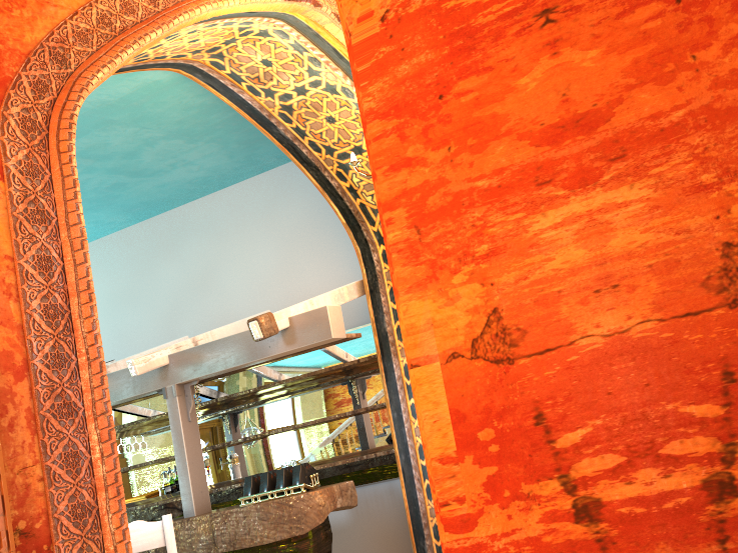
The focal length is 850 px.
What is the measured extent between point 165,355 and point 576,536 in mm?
6202

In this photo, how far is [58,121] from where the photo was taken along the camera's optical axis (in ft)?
13.7

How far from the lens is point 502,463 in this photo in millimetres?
1982

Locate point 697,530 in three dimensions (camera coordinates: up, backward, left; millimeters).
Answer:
(-541, -1694, -693)

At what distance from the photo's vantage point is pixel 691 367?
1.72m

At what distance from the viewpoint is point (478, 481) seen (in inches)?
79.5

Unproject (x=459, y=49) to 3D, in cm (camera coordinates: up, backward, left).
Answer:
(56, -211, -21)

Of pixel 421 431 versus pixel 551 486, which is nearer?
pixel 551 486

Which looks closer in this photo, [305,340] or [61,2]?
[61,2]

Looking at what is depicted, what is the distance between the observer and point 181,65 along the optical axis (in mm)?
6496

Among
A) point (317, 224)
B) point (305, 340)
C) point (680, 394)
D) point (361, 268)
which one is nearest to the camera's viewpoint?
point (680, 394)

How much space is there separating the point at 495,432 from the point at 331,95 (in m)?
5.05

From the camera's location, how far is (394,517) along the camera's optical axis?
8.11 meters

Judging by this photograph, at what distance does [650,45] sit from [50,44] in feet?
10.6

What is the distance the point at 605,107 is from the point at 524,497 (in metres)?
0.91

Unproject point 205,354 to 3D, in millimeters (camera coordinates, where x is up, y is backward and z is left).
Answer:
(-643, -7463, 1275)

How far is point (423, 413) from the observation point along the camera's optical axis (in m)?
2.12

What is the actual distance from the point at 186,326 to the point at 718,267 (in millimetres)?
8520

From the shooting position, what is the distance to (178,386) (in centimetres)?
766

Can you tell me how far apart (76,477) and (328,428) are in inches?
191

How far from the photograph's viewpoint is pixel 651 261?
179cm

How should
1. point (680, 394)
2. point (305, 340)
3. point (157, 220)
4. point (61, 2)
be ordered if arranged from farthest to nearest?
point (157, 220), point (305, 340), point (61, 2), point (680, 394)

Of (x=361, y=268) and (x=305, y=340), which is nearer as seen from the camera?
(x=305, y=340)
